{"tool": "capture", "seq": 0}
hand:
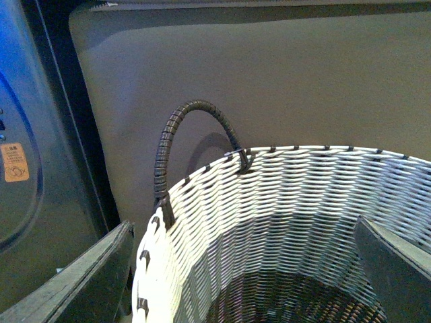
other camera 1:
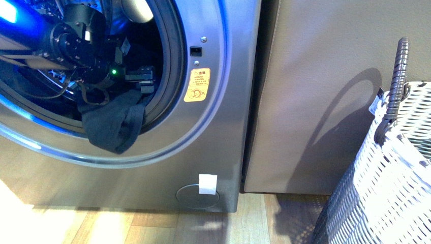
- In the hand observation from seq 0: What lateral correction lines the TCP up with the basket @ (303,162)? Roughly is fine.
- right 0.11 metres
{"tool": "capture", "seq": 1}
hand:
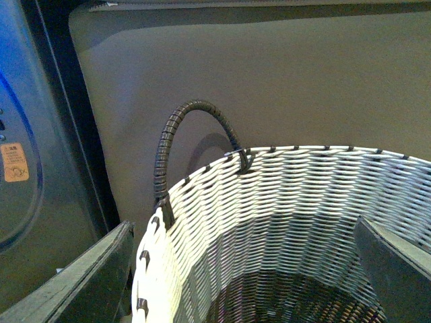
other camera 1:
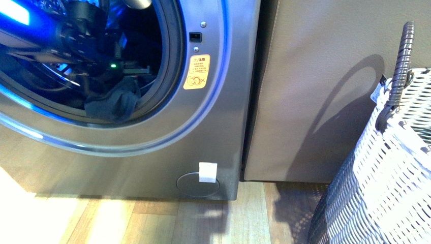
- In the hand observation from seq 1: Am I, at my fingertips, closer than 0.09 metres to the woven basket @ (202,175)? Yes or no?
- no
